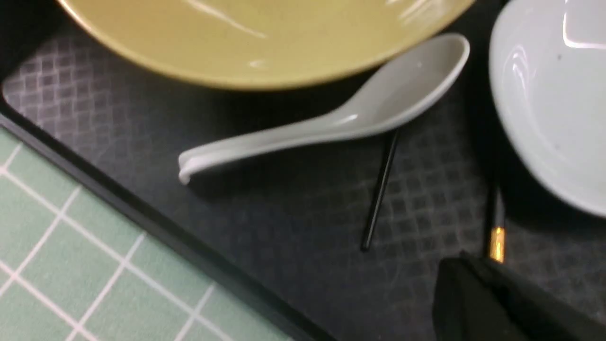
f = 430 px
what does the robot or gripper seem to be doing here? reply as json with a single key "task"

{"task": "handling or sorting tableware"}

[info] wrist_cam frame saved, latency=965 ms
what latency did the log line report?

the log line reported a latency of 965 ms.

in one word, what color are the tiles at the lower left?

green

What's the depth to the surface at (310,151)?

I'd say 23.7 cm.

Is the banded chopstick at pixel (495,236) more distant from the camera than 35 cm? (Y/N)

N.

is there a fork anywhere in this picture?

no, there's no fork in view

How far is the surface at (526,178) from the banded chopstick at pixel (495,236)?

Best guess: 3.7 cm.

